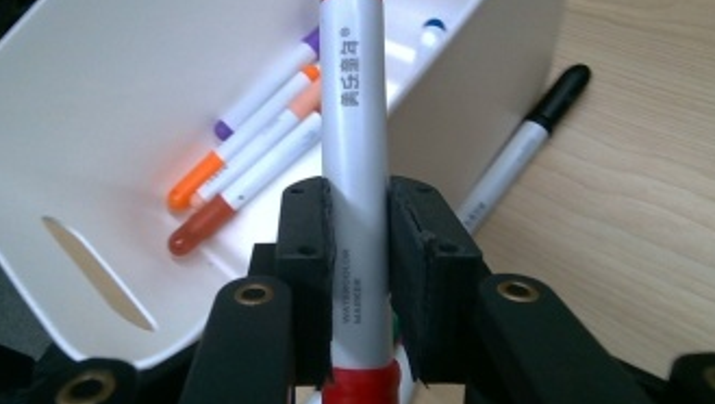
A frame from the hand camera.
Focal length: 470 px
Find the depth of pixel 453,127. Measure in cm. 18.0
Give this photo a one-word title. Markers
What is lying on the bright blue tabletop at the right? The tabletop is light wood-coloured, not blue, and a marker with a black cap is lying on it.
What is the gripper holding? A white marker with a red end
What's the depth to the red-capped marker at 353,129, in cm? 9.5
